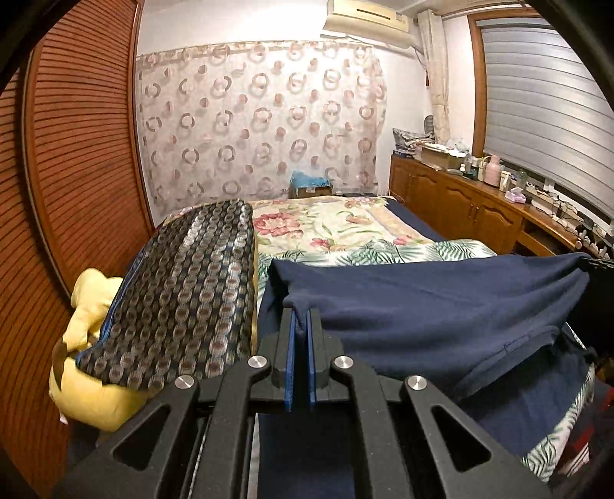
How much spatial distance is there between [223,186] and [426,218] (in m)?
1.791

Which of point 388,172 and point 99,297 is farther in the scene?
point 388,172

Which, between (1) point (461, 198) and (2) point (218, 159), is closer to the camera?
(1) point (461, 198)

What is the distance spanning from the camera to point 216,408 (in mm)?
53

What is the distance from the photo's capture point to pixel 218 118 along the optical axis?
1.648 meters

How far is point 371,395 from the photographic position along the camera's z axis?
0.060 metres

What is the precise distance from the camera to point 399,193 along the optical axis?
214.8 centimetres

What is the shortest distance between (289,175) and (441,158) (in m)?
1.333

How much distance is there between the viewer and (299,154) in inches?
77.35

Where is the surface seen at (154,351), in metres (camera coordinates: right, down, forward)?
(-0.136, 0.086, 0.179)

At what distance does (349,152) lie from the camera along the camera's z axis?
2.017 meters

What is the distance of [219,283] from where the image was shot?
0.238 m

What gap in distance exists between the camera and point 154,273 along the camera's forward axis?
0.813 ft

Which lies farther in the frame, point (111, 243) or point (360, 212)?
point (360, 212)

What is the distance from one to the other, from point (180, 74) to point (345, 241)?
6.286 ft

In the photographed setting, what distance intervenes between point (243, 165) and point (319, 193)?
705mm

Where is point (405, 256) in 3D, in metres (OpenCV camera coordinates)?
(0.196, -0.003, 0.417)

